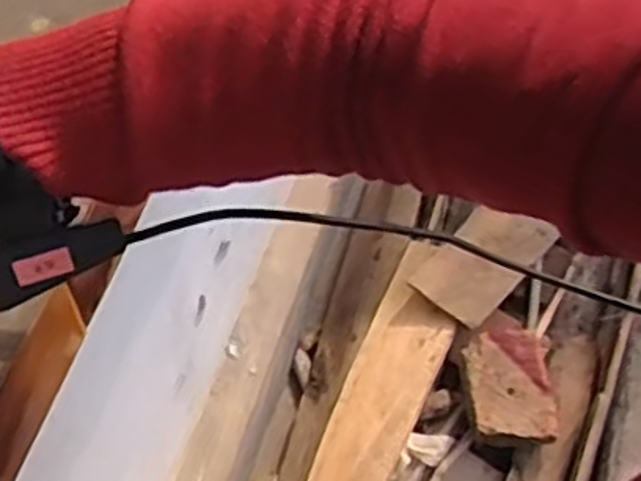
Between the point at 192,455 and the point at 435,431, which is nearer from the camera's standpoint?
the point at 192,455

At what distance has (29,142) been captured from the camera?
0.347 meters

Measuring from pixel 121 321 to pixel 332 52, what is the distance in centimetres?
61.6

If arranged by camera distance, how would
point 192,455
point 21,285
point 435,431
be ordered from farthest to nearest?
point 435,431, point 192,455, point 21,285

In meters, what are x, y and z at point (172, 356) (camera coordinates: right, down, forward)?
(-0.166, 0.129, 1.001)

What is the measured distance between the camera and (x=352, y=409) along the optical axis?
1274 millimetres

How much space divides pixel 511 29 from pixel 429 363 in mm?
1037

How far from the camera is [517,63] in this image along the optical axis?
29.9 cm

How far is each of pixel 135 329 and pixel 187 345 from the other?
0.115m

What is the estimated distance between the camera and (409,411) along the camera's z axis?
4.100ft

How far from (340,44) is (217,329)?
763 millimetres

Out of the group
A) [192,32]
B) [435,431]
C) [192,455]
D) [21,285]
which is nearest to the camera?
[192,32]

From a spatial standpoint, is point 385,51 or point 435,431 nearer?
point 385,51

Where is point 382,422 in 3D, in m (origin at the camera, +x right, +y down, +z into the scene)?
(0.087, 0.254, 1.249)

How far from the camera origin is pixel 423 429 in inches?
49.57

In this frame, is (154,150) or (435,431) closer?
(154,150)

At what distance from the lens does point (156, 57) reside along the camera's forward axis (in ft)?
1.129

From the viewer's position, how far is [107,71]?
0.347m

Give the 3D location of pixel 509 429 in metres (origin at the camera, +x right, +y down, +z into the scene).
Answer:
(0.259, 0.259, 1.224)

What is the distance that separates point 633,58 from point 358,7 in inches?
4.21

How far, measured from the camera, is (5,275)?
38.3 cm

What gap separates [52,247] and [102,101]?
76mm

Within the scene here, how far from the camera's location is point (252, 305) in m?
1.247
